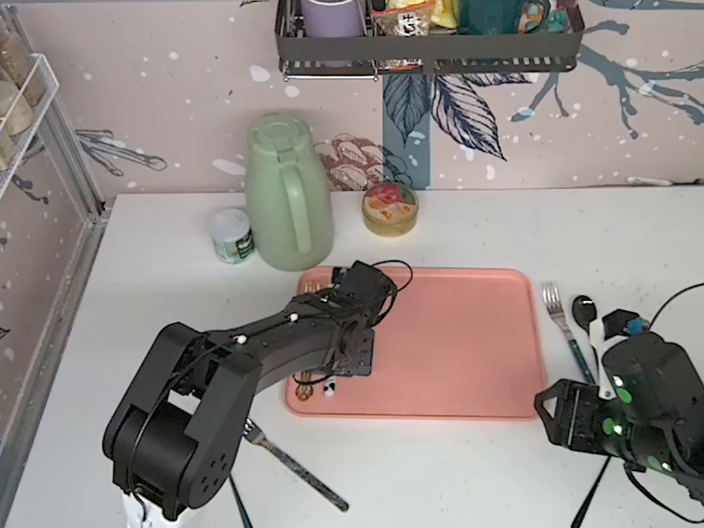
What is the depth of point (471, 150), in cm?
124.0
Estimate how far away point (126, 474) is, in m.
0.551
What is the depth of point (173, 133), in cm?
117.7
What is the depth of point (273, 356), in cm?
61.7
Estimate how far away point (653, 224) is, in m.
1.210
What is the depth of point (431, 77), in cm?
113.5
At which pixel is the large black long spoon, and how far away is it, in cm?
(577, 521), 86.3 cm
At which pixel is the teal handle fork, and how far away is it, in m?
(550, 292), 1.080 m
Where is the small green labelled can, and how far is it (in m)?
(233, 239), 1.109 m
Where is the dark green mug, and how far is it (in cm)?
(494, 0), 82.7 cm
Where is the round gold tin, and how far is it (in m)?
(389, 209), 1.172 m
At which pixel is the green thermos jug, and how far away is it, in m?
(289, 191), 0.958 m
